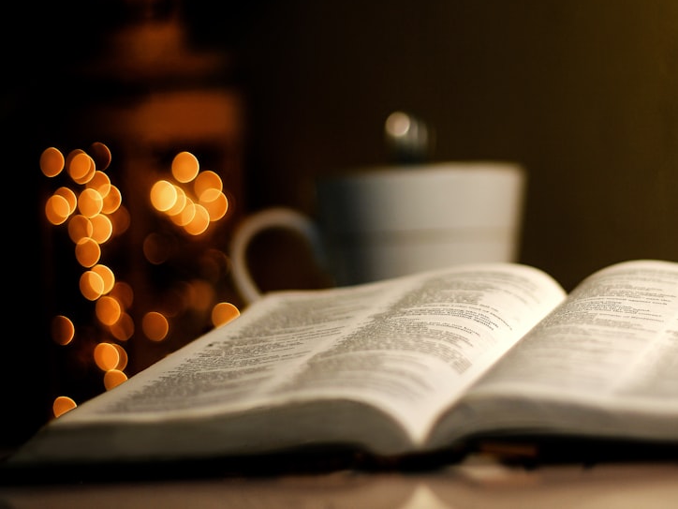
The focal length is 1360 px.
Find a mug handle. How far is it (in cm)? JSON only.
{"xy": [266, 224], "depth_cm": 56.5}
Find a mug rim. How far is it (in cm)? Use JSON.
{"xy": [420, 169], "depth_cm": 54.3}
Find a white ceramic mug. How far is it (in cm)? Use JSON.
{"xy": [399, 220], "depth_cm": 54.1}
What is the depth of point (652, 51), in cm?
60.3
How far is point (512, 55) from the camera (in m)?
0.65
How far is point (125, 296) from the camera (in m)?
0.73
